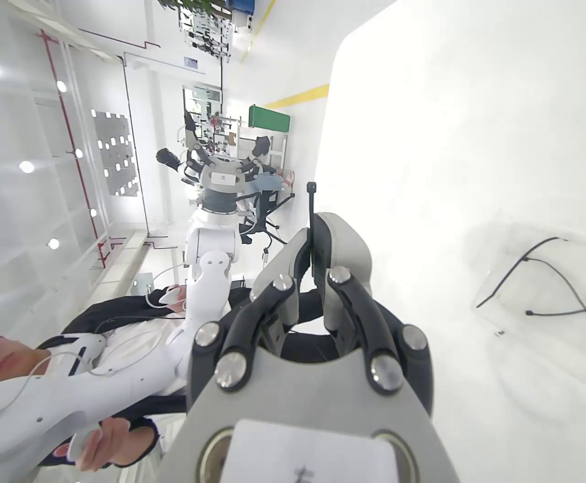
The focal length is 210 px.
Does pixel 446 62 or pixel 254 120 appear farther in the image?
pixel 254 120

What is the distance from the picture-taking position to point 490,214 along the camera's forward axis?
21.6 centimetres

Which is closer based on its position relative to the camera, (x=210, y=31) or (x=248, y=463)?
(x=248, y=463)

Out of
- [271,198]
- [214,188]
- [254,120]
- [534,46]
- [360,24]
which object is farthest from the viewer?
[271,198]

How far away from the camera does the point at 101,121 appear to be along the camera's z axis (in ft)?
16.26

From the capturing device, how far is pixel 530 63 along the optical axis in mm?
189

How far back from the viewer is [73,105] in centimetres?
459.3

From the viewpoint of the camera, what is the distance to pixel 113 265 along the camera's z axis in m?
5.17

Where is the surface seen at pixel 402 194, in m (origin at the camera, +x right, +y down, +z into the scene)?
(0.142, -0.048, 0.314)

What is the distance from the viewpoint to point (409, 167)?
30.5 centimetres

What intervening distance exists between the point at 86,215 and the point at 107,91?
9.927 ft

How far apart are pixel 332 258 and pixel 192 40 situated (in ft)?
23.32

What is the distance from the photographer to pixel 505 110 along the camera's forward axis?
206mm

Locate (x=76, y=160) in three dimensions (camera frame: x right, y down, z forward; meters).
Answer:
(-5.486, -1.527, 4.767)

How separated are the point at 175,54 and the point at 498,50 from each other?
721.1 cm

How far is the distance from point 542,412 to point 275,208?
8.353 ft

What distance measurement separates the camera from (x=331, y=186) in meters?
0.50
